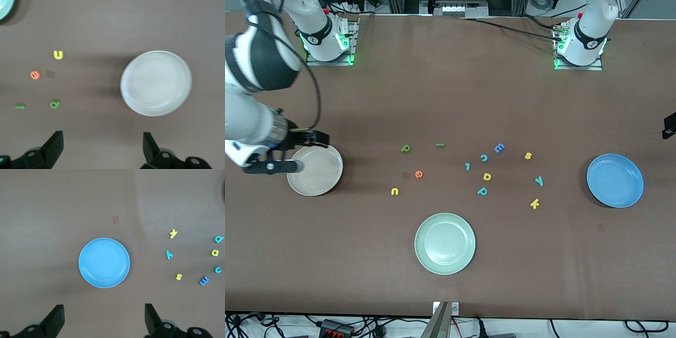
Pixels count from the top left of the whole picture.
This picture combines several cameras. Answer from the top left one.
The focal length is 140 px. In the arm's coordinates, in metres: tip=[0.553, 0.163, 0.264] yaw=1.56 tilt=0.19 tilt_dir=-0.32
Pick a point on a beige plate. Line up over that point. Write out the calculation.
Beige plate: pixel (156, 83)
Where the gripper would land: (113, 78)
Error right in the image ≈ 0.129 m
Error up in the image ≈ -0.014 m
Image right, in the arm's axes = (cos(yaw), sin(yaw)) = (cos(1.56), sin(1.56)) = (0.011, 1.000)
Image up, in the arm's axes = (-sin(yaw), cos(yaw)) = (-1.000, 0.011)
Move = error right * image right + error up * image up = 0.129 * (0.011, 1.000) + (-0.014) * (-1.000, 0.011) = (0.015, 0.129) m
Target = tip + move = (0.553, 0.163) + (0.015, 0.129) = (0.568, 0.292) m
Length of the move = sqrt(0.015^2 + 0.129^2) = 0.130 m
Lined up before moving (within 0.02 m)? 0.130 >= 0.02, so no
